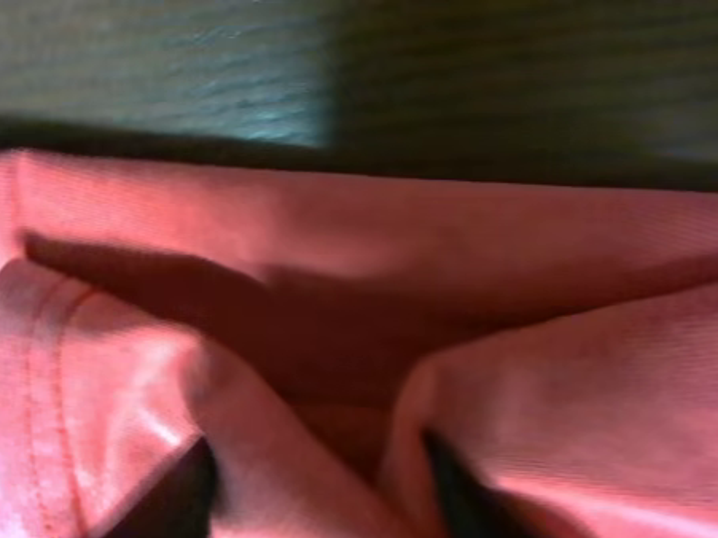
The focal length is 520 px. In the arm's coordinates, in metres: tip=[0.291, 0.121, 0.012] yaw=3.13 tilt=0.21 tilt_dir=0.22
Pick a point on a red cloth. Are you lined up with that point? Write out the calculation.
Red cloth: at (81, 311)
Going straight down, the gripper lands at: (327, 414)
Offset right in the image ≈ -0.049 m
Offset up in the image ≈ 0.021 m
Image right, in the arm's axes = (cos(yaw), sin(yaw)) = (cos(3.13), sin(3.13)) = (-1.000, 0.012)
Image up, in the arm's axes = (-sin(yaw), cos(yaw)) = (-0.012, -1.000)
Move = offset right × image right + offset up × image up = -0.049 × (-1.000, 0.012) + 0.021 × (-0.012, -1.000) = (0.049, -0.022) m
Target = tip + move = (0.291, 0.121) + (0.049, -0.022) = (0.340, 0.099) m
Length of the move = √(0.049² + (-0.022)²) = 0.054 m
Lined up (within 0.02 m)? 0.054 ≥ 0.02, so no
